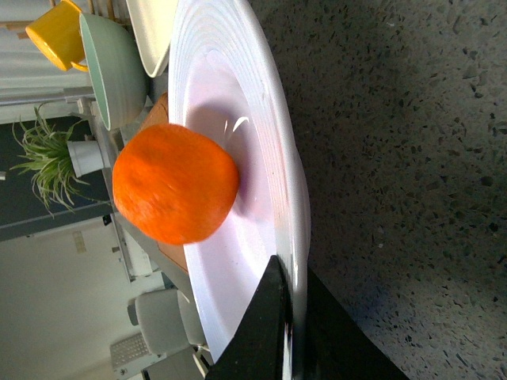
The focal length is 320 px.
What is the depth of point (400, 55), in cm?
10.1
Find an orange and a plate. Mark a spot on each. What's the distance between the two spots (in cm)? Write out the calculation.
Orange: pixel (177, 181), depth: about 15.5 cm
Plate: pixel (224, 78), depth: about 16.3 cm
Offset across the image: about 5.8 cm
Depth offset = 16.3 - 15.5 = 0.8 cm
Straight-line distance = sqrt(offset across the image^2 + depth offset^2) = sqrt(5.8^2 + 0.8^2) = 5.9 cm
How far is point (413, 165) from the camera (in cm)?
10.5
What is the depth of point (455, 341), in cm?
10.7
